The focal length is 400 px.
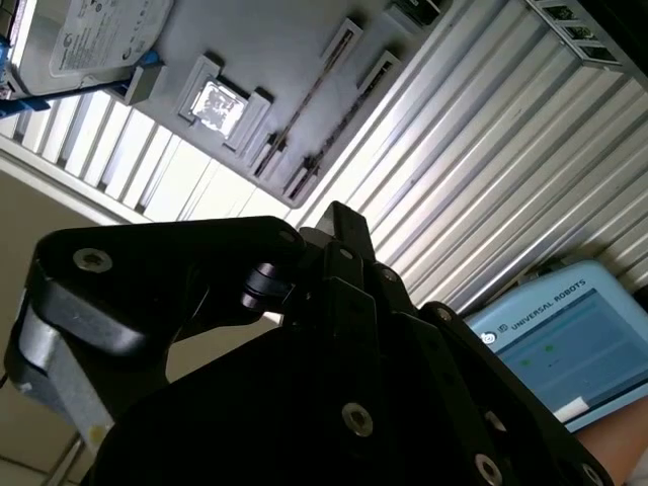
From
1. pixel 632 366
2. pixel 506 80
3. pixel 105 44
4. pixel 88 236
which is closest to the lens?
pixel 88 236

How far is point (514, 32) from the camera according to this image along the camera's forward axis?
0.306 meters

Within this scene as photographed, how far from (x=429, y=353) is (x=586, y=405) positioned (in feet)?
1.627

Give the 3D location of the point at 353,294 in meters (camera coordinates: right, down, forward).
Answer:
(0.007, 0.012, 0.095)

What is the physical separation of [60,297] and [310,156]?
0.298 m

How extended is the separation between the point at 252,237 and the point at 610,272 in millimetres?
395

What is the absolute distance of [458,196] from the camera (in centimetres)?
37.3

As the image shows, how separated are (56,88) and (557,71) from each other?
1.169 ft

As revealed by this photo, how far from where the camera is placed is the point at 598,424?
0.485 metres

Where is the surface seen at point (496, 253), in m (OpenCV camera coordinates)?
(0.175, 0.012, 0.403)

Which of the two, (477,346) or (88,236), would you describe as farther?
(477,346)

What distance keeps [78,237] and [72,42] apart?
0.195m

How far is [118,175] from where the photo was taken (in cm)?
37.6

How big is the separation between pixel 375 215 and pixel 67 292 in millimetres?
333

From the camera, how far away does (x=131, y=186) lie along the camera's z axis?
15.01 inches

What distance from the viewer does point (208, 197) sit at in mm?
384

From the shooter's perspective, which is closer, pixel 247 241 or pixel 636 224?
pixel 247 241

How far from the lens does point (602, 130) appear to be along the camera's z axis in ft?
1.111

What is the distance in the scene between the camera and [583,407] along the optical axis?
46.1cm

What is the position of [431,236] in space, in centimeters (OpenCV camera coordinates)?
(10.7, -0.6, 39.5)

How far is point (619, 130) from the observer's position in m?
0.338

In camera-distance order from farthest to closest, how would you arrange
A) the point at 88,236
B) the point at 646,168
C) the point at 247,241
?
1. the point at 646,168
2. the point at 247,241
3. the point at 88,236

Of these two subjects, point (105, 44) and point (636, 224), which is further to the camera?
point (636, 224)
